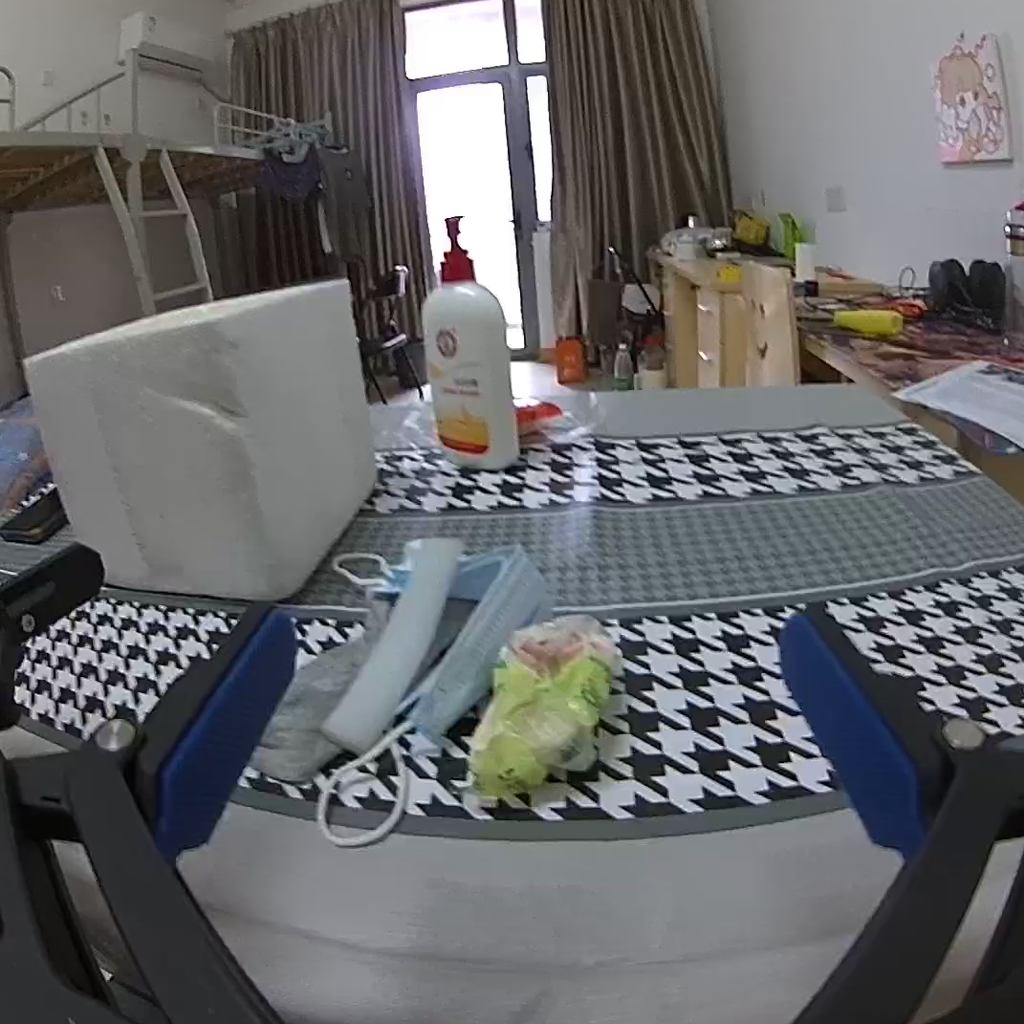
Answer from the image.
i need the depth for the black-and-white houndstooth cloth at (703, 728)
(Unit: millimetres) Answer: 201 millimetres
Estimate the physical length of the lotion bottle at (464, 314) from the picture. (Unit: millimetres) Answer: 190 millimetres
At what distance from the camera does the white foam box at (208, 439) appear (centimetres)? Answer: 25.8 centimetres
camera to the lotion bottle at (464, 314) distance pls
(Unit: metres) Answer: 0.410 metres
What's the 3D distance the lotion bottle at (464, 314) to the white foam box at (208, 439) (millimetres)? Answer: 208 millimetres
